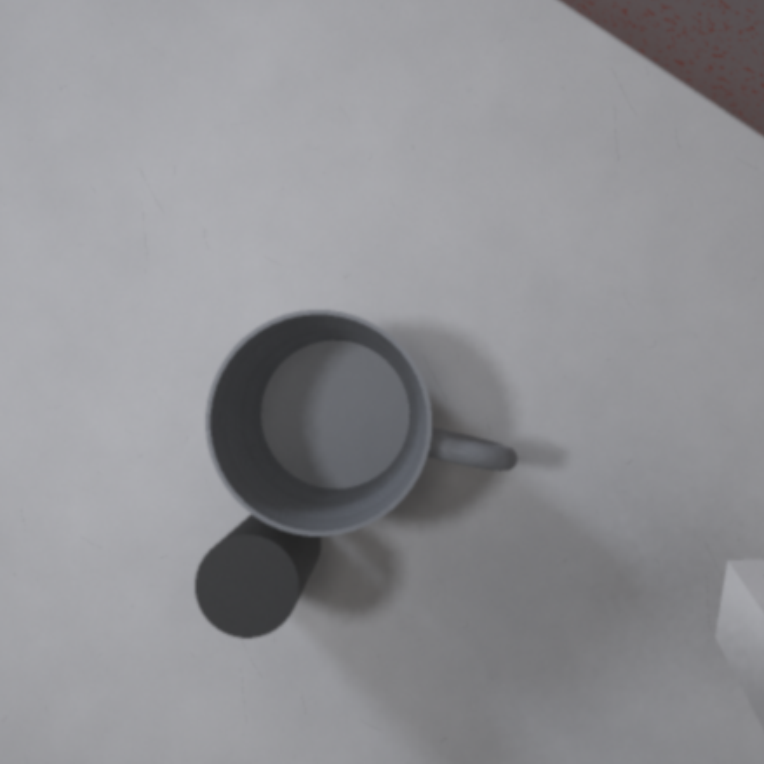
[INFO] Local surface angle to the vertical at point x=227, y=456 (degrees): 5
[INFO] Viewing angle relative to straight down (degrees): 2
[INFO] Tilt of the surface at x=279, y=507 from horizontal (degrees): 85
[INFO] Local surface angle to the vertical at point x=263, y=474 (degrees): 5
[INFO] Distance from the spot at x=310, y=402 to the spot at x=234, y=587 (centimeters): 10.4
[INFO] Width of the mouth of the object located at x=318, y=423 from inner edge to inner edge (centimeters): 8.2
